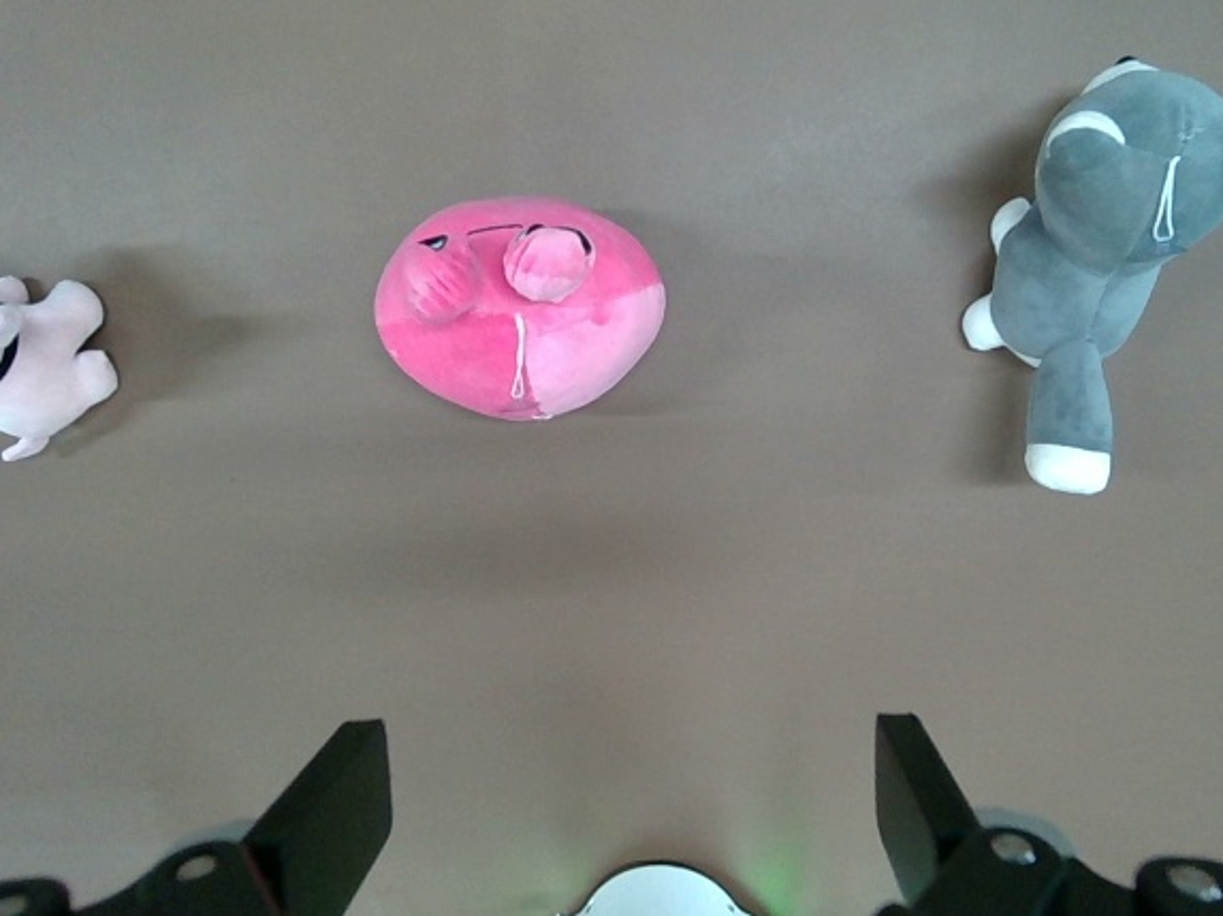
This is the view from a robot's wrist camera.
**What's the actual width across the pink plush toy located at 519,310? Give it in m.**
For the pink plush toy located at 519,310, the width is 0.188 m.

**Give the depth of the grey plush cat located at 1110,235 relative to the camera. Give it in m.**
The camera is separated from the grey plush cat located at 1110,235 by 0.487 m.

